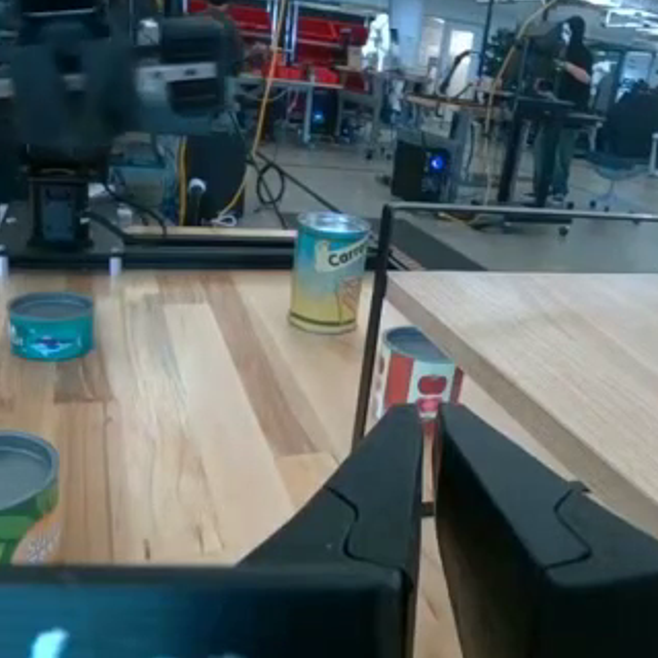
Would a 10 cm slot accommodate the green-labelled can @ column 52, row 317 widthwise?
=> yes
